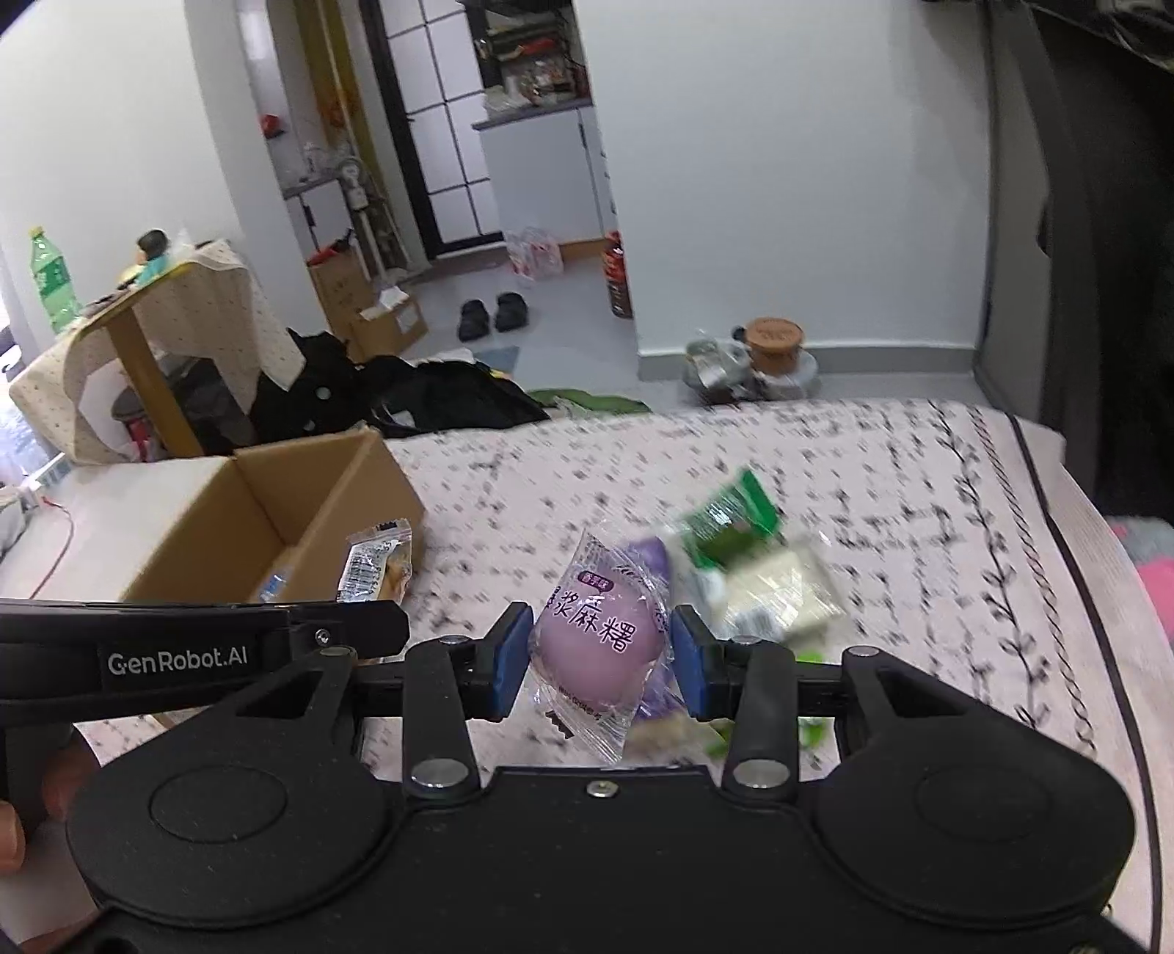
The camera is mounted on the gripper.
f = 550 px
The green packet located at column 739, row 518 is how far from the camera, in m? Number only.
0.286
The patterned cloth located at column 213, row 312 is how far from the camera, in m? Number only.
1.021
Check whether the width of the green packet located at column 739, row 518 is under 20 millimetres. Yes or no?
No.
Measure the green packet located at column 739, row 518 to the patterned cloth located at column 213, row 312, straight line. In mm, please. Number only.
1314
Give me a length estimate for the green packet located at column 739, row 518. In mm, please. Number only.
54
